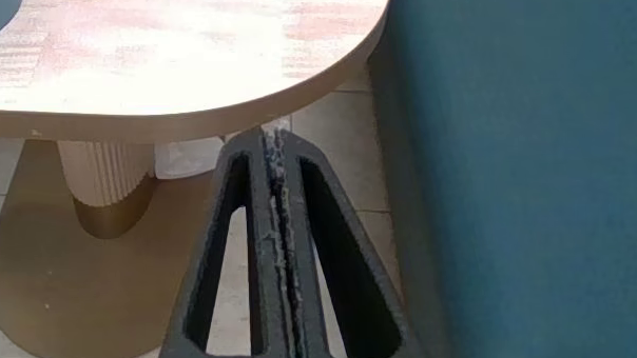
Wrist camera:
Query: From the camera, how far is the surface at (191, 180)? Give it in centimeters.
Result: about 126.3cm
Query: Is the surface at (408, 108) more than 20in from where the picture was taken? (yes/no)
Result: yes
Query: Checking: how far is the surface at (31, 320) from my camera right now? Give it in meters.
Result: about 1.039m
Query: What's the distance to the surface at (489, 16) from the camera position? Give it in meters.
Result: about 0.954m
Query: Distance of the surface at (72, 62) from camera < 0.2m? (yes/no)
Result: no
